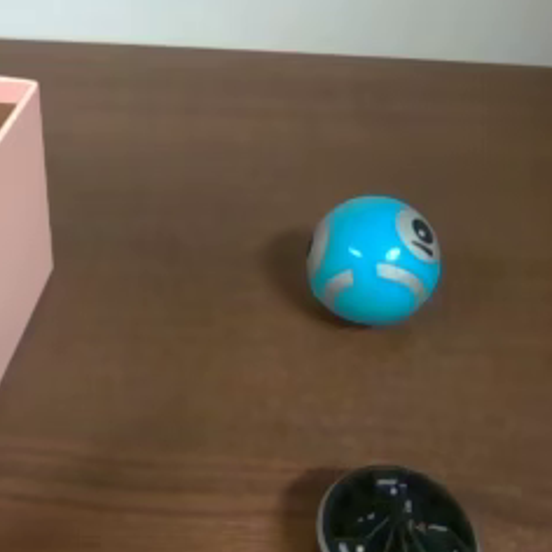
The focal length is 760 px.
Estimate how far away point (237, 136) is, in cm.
50.1
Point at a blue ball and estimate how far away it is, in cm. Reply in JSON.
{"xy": [375, 244], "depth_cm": 32.7}
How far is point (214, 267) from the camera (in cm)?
38.7
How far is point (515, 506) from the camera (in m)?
0.281
